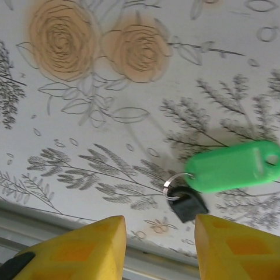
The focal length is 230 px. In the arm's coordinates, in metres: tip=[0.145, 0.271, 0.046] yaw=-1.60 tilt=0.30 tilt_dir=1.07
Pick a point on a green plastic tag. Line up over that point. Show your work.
Green plastic tag: at (238, 166)
Spot straight below the gripper: (175, 190)
Offset right in the image ~ 0.031 m
Offset up in the image ~ 0.016 m
Image right, in the arm's axes = (cos(yaw), sin(yaw)) = (cos(-1.60), sin(-1.60)) = (-0.029, -1.000)
Image up, in the arm's axes = (-sin(yaw), cos(yaw)) = (1.000, -0.029)
Move = offset right * image right + offset up * image up = 0.031 * (-0.029, -1.000) + 0.016 * (1.000, -0.029) = (0.015, -0.031) m
Goal = tip + move = (0.145, 0.271) + (0.015, -0.031) = (0.160, 0.240) m
Length of the move = sqrt(0.015**2 + (-0.031)**2) = 0.034 m
Lined up before the move (within 0.02 m)? 0.034 >= 0.02, so no
